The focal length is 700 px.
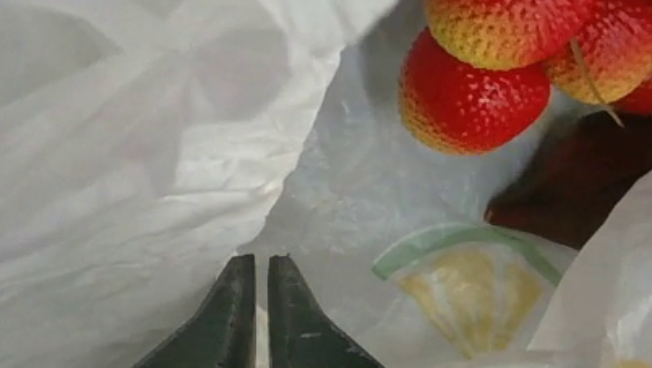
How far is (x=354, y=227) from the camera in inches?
9.10

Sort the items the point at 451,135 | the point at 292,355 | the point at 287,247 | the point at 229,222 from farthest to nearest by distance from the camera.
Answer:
the point at 287,247 → the point at 451,135 → the point at 229,222 → the point at 292,355

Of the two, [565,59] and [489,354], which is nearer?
[565,59]

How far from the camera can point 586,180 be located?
234mm

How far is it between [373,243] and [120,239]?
8.9 cm

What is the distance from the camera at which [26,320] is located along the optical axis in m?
0.181

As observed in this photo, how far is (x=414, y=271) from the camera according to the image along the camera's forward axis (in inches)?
9.25

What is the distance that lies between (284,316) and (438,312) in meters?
0.133

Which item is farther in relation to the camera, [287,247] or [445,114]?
[287,247]

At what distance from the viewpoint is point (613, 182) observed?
0.228 metres

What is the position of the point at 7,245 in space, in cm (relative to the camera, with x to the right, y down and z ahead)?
(-8.4, 1.6, 17.9)

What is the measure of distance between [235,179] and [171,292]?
0.037 meters

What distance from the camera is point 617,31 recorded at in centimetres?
17.9

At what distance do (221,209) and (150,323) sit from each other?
0.038 m

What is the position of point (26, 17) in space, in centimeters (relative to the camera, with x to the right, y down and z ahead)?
(-7.8, -4.3, 17.6)

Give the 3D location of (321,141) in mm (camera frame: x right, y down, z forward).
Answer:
(-2, -13, 223)

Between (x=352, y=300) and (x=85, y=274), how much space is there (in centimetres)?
8.6

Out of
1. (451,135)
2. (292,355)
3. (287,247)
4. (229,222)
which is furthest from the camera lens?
(287,247)

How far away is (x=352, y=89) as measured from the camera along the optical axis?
0.734 ft

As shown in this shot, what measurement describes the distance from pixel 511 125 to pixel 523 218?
0.061 m

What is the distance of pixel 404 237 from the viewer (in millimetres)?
237

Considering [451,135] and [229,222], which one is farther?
[451,135]

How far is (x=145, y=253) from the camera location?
6.92 inches
